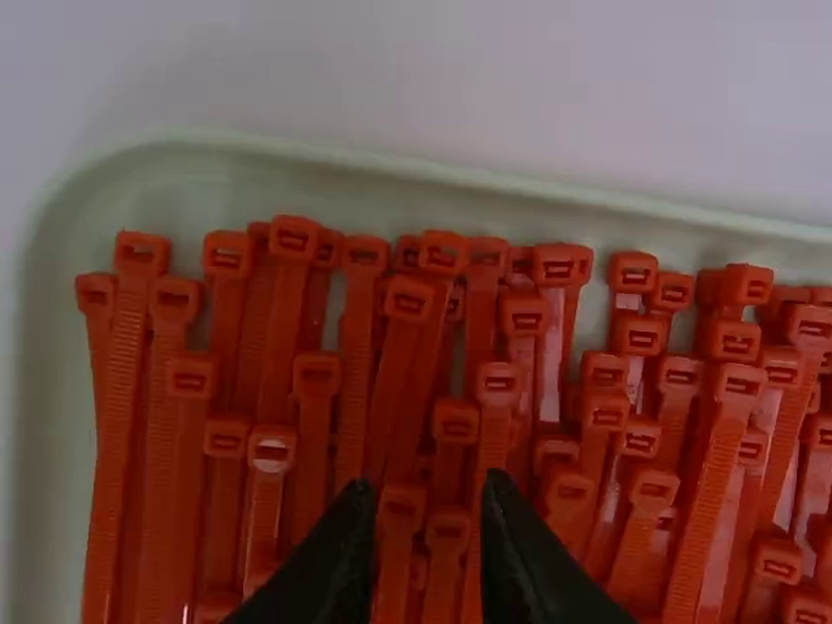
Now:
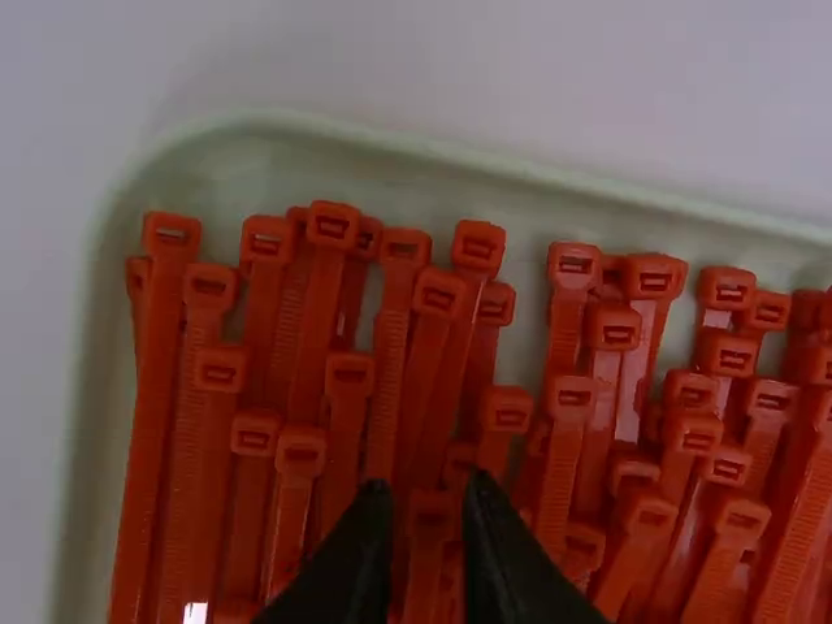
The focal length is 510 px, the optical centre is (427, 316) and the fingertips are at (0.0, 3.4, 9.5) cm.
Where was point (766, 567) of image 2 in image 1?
[682, 531]
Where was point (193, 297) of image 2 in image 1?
[159, 309]
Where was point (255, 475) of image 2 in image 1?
[228, 475]
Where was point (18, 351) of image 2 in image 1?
out of view
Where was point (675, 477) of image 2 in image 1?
[591, 453]
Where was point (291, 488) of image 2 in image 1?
[263, 485]
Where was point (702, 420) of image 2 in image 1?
[610, 398]
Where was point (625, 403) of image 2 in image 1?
[546, 386]
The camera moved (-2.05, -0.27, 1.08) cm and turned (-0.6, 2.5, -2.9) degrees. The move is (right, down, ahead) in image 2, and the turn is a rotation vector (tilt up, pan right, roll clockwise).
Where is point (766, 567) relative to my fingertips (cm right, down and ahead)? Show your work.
Match in image 1: (682, 531)
Lens distortion: small
Corrected for the turn = (682, 531) rotated by (0.6, -2.5, 2.9) degrees = (643, 532)
Parallax in x = 643 - 766 = -123 px
Pixels from centre = 643 - 427 = 216 px
Depth = (focal length * move right - pixels from centre * move ahead) / parallax = (510 * (-2.05) - 216 * 1.08) / (-123) = (-1045.5 - 233.28) / (-123) = -1278.78 / (-123) = 10.4 cm
Right of the camera = (x - centre x) * depth / focal length = (766 - 427) * 10.4 / 510 = 6.9 cm
Down from the camera = (y - centre y) * depth / focal length = (567 - 316) * 10.4 / 510 = 5.1 cm
Offset = (right, down, depth) - fingertips = (6.9, 5.1, 10.4) - (0.0, 3.4, 9.5) = (6.9, 1.7, 0.9) cm
If I closed now, would that point be between the fingertips? no
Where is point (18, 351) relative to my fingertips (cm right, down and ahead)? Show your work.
Match in image 1: out of view, so can't triangulate
Depth ≈ 10.5 cm
Right of the camera = (x - centre x) * depth / focal length = (18 - 427) * 10.5 / 510 = -8.4 cm
Down from the camera = (y - centre y) * depth / focal length = (351 - 316) * 10.5 / 510 = 0.7 cm
Offset = (right, down, depth) - fingertips = (-8.4, 0.7, 10.5) - (0.0, 3.4, 9.5) = (-8.4, -2.7, 1.0) cm
If I closed now, would that point be between the fingertips? no
